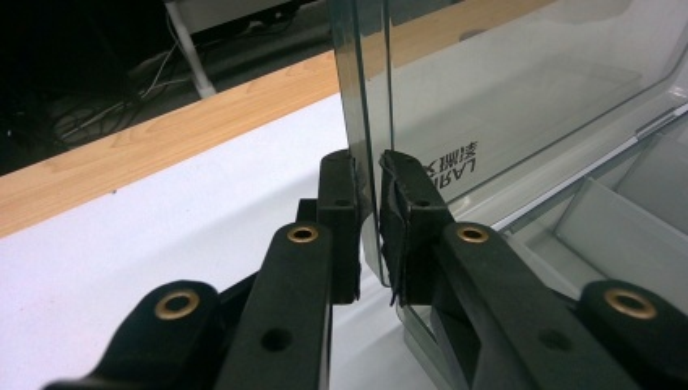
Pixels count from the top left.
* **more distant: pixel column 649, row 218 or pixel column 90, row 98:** pixel column 90, row 98
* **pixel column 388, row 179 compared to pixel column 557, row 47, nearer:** pixel column 388, row 179
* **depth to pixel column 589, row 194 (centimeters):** 15
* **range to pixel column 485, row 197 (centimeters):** 14
